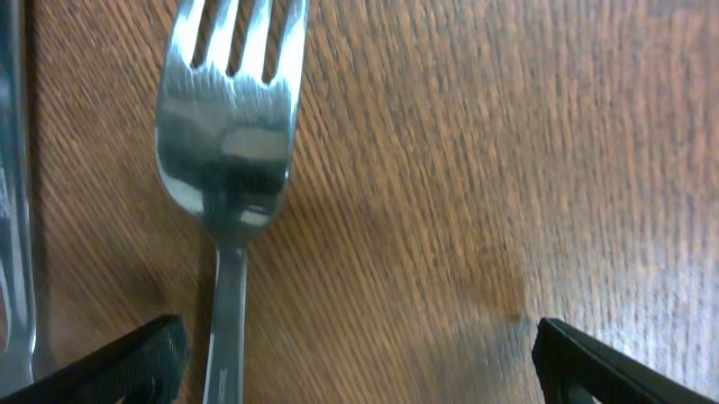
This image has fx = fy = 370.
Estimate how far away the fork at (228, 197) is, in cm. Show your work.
Physical size ≈ 2.6 cm
Edge pixels: (169, 192), (279, 203)
Size in pixels = √((279 − 169)² + (203 − 192)²) = 111 px
Depth = focal length × physical size ÷ size in pixels = 370 × 2.6 ÷ 111 = 8.7 cm
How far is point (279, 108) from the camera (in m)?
0.081
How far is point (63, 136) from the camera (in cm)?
8.8
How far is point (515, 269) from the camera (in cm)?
9.7
